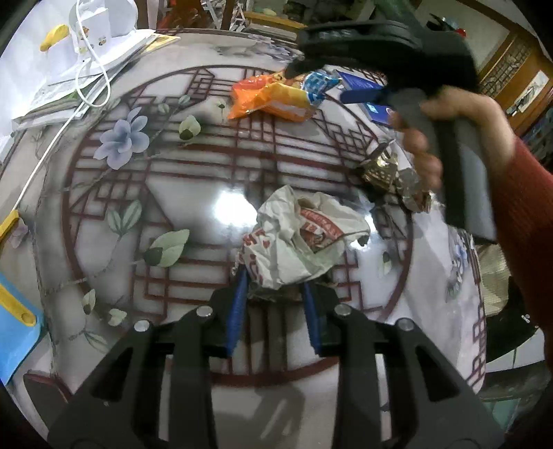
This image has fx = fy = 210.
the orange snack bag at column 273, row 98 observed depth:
23 centimetres
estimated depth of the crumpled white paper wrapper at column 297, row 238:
10 centimetres
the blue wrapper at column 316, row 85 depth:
21 centimetres
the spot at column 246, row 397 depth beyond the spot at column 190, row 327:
5 centimetres
